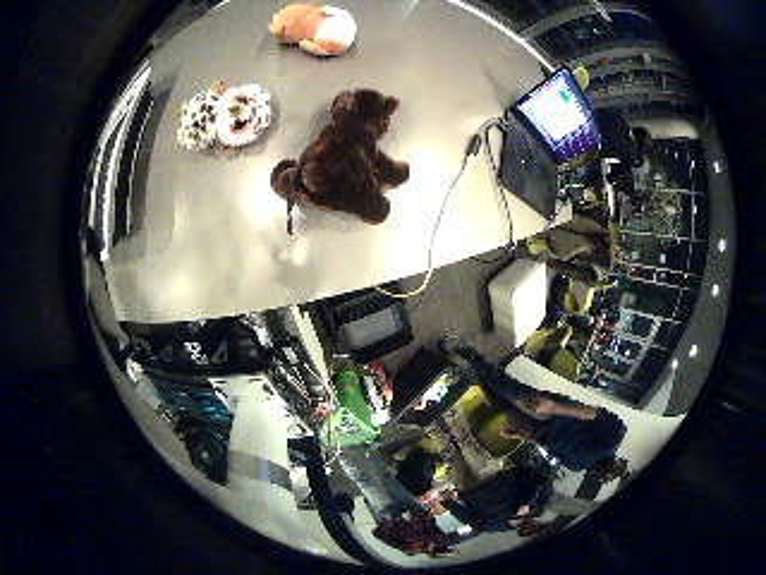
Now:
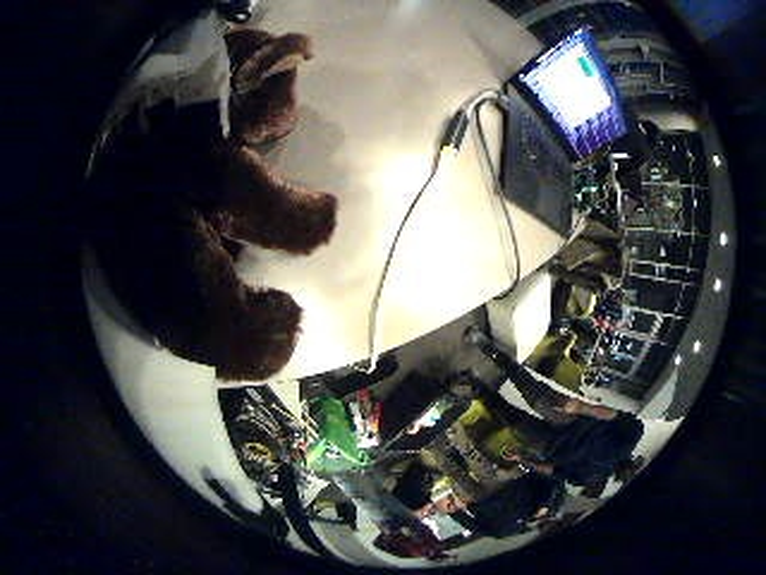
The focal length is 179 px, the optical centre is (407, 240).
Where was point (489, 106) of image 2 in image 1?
[494, 129]
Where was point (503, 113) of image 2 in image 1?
[503, 133]
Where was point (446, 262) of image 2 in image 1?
[469, 218]
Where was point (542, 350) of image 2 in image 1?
[540, 342]
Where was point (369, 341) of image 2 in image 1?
[428, 259]
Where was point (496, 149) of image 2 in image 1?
[498, 156]
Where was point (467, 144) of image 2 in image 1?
[481, 153]
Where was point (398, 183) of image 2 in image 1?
[446, 172]
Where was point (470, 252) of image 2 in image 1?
[481, 215]
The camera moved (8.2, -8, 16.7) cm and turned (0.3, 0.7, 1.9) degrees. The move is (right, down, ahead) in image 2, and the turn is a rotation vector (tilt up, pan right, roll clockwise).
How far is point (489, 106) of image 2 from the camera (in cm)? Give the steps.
Same point in image 1: (494, 129)
Lens distortion: too large to triangulate
Depth ~ 24.8 cm
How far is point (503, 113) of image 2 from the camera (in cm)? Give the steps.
Same point in image 1: (503, 133)
Lens distortion: too large to triangulate
Depth ~ 25.8 cm
